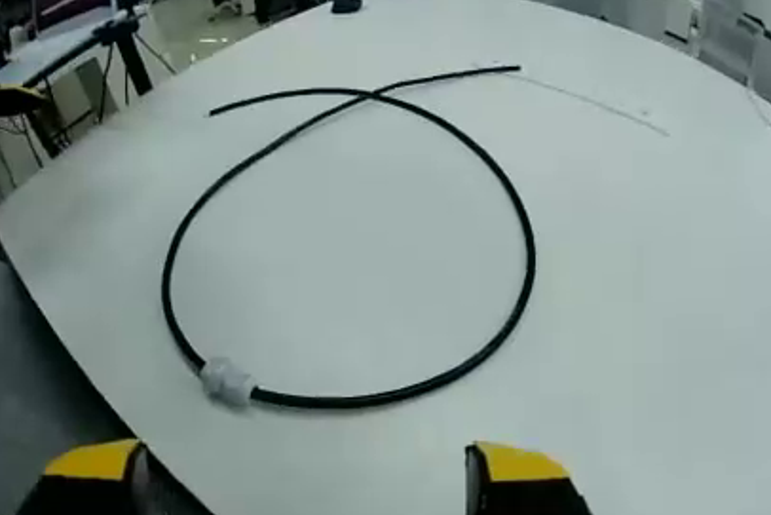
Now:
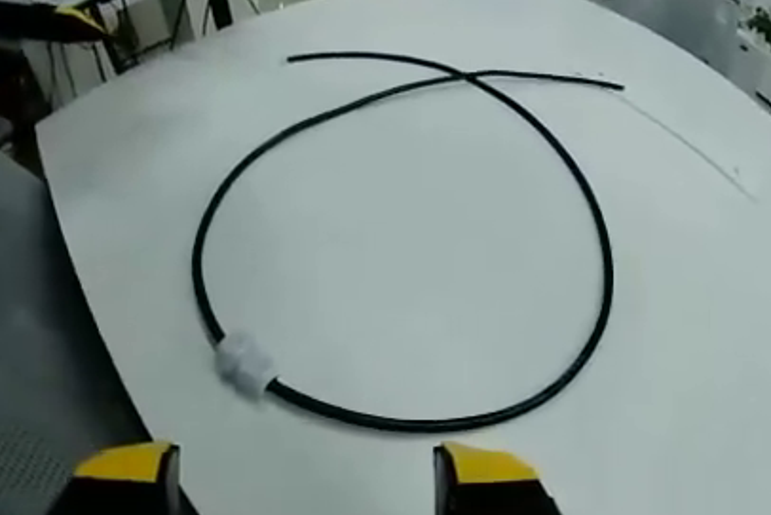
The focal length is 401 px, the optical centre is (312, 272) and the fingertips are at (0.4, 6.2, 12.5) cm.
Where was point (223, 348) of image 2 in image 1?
[205, 373]
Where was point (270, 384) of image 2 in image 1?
[252, 392]
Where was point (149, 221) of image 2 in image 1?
[116, 280]
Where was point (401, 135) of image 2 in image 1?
[325, 161]
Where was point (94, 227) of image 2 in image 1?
[66, 298]
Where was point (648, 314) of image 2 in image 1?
[571, 269]
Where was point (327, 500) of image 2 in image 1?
[324, 480]
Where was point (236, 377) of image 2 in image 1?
[223, 393]
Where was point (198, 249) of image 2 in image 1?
[166, 292]
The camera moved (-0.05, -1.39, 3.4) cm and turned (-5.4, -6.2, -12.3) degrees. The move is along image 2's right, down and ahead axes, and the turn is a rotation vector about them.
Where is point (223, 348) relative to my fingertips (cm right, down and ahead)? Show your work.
Match in image 1: (205, 373)
Lens distortion: small
Without the rotation = (205, 373) rotated by (5.4, 6.2, 12.3) degrees = (237, 313)
Parallax in y = 313 − 348 = -35 px
Pixels from centre = 313 − 272 = 41 px
Depth = (focal length × move down − pixels from centre × move ahead) / parallax = (401 × (-1.39) − 41 × 3.4) / (-35) = (-557.39 − 139.4) / (-35) = -696.79 / (-35) = 19.9 cm
Right of the camera ≈ -4.5 cm
Down from the camera ≈ 3.9 cm
Offset = (right, down, depth) − fingertips = (-4.5, 3.9, 19.9) − (0.4, 6.2, 12.5) = (-4.9, -2.3, 7.4) cm
Between the fingers? no
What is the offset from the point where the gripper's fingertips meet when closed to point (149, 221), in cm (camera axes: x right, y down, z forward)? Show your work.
Match in image 1: (116, 280)
Lens distortion: too large to triangulate
Depth ≈ 28.0 cm
Right of the camera ≈ -12.1 cm
Down from the camera ≈ -3.8 cm
Offset = (right, down, depth) − fingertips = (-12.1, -3.8, 28.0) − (0.4, 6.2, 12.5) = (-12.5, -10.0, 15.5) cm
Between the fingers? no
